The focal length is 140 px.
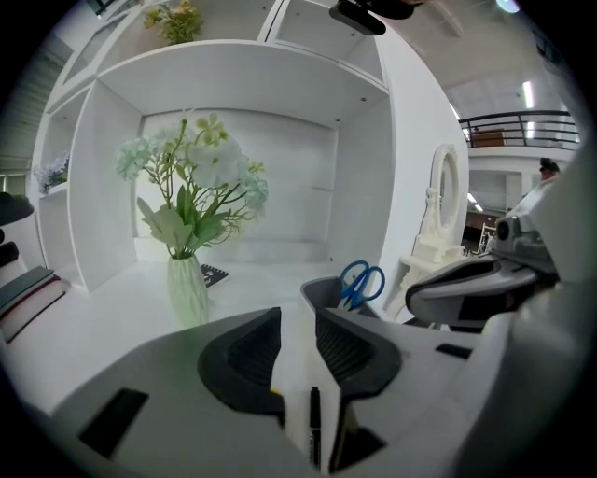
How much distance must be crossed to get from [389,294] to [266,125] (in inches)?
41.76

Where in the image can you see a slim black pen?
(314, 433)

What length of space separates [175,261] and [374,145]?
1.507ft

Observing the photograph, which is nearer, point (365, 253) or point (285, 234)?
point (365, 253)

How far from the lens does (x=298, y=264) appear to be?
469mm

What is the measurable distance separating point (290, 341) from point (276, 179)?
42.6 cm

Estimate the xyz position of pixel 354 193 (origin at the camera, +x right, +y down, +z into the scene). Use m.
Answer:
(0.161, -0.131, 0.382)

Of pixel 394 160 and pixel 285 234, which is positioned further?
pixel 285 234

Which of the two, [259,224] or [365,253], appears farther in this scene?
[259,224]

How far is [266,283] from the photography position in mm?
335

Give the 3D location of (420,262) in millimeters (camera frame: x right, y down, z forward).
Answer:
(691, 135, 647)

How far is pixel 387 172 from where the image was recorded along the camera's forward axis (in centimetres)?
26.7

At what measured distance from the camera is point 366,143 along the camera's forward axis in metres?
0.32

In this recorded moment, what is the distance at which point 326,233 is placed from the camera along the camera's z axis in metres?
0.52

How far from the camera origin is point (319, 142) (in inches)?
17.02

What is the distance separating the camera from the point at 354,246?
383 millimetres

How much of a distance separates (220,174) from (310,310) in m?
0.18

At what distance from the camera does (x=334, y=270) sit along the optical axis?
0.46m
